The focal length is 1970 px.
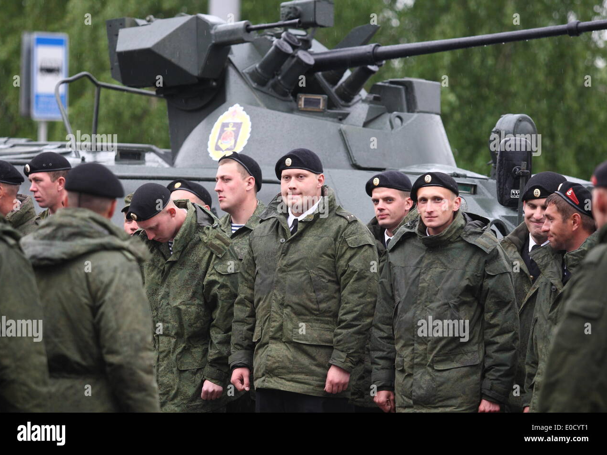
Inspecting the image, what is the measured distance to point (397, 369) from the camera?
33.4 ft

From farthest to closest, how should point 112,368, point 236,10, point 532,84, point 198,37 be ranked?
1. point 532,84
2. point 236,10
3. point 198,37
4. point 112,368

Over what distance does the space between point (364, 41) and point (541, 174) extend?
518cm

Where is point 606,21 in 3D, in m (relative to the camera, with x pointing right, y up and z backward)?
(2.06, 1.41, -13.46)

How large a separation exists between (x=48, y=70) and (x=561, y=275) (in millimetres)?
16148

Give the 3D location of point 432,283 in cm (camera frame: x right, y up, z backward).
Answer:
(66, -29, -1014)

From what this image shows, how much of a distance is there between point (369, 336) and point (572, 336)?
4158 millimetres

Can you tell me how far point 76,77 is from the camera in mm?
17046

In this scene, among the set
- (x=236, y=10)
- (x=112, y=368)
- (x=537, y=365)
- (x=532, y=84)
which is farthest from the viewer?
(x=532, y=84)

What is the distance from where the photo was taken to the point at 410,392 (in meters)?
10.0

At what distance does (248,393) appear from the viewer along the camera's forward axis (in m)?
12.1

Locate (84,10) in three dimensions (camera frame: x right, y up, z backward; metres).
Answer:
(-3.80, 3.77, -34.28)

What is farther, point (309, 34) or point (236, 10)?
point (236, 10)

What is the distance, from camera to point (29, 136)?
3840cm

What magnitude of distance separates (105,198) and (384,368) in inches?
110

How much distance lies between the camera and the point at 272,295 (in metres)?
10.7

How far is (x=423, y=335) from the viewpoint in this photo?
32.9ft

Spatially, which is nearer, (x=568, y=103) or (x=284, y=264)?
(x=284, y=264)

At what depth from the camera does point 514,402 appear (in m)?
10.6

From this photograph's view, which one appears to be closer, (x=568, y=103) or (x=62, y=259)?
(x=62, y=259)

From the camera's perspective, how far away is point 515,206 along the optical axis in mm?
14141

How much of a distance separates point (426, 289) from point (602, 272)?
12.0 ft

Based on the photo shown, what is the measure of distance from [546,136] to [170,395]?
20.2 meters
